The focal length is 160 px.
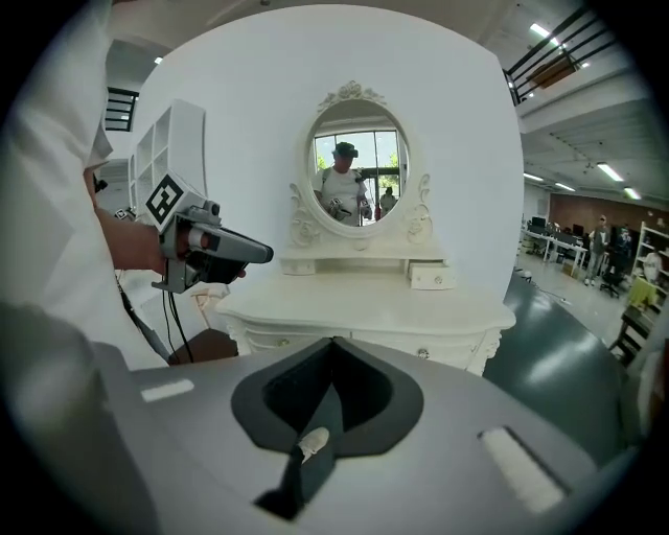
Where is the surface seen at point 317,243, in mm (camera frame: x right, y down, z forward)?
(-87, -102, 758)

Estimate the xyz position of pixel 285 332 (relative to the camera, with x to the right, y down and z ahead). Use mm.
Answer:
(-145, 199, 432)

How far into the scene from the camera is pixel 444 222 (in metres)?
0.63

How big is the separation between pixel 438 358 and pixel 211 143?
1.55 meters

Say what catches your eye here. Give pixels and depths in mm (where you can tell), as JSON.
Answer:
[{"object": "low shelf", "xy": [360, 255], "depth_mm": 648}, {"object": "oval mirror", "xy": [360, 168]}, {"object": "vanity", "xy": [366, 306], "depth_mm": 456}, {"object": "little drawer", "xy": [431, 275], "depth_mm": 486}]

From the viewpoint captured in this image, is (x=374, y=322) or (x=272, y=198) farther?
(x=272, y=198)

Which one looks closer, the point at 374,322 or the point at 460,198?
the point at 374,322

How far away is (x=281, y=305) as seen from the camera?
48.9 centimetres

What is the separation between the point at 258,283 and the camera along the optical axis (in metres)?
0.66

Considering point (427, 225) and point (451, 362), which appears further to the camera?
point (427, 225)

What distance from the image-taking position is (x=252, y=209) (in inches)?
31.61

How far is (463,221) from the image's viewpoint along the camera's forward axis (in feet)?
1.99

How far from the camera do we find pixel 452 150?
0.51 metres

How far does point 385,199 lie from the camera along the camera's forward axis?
0.66 metres

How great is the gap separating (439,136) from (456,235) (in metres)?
0.46

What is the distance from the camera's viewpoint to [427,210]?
24.02 inches

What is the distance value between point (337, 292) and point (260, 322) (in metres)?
0.27

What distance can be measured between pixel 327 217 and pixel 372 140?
408 mm
